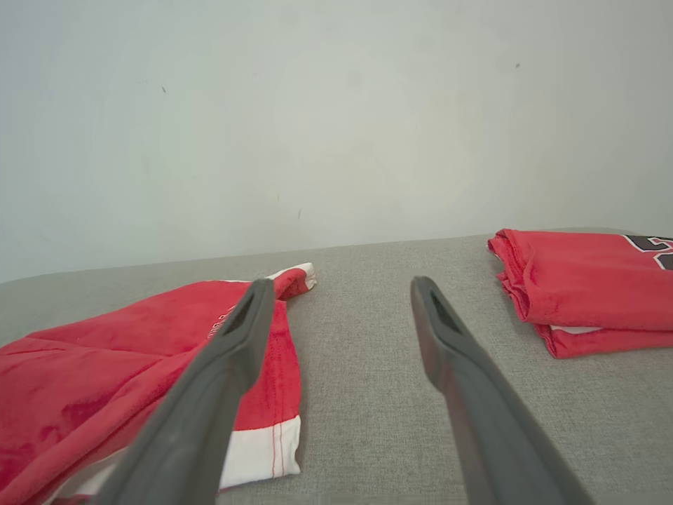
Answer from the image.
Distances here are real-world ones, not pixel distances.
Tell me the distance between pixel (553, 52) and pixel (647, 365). About 50.2 centimeters
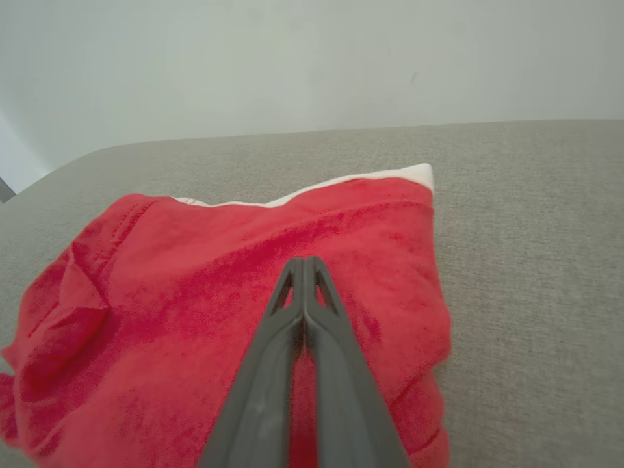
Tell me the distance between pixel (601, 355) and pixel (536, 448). About 4.7 centimeters
